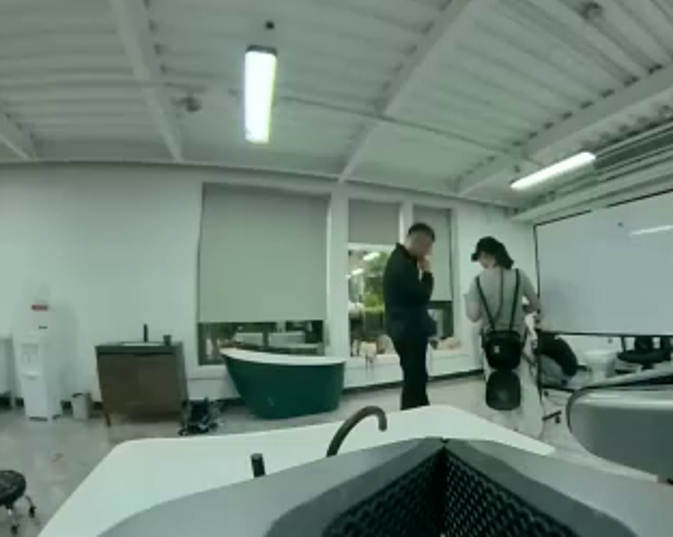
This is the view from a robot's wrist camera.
the green tub/the spot at pixel (603, 84) closer to camera = spot at pixel (603, 84)
